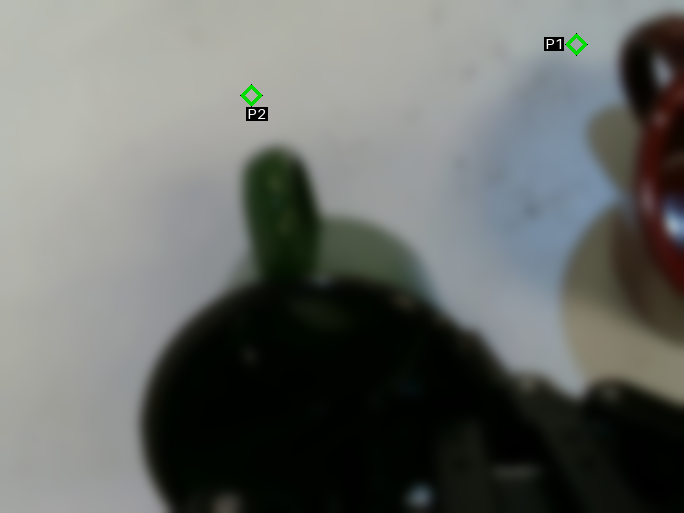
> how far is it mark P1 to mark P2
About 15.0 centimeters apart.
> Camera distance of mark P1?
Roughly 28.1 centimeters from the viewpoint.
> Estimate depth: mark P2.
Somewhere near 31.8 centimeters.
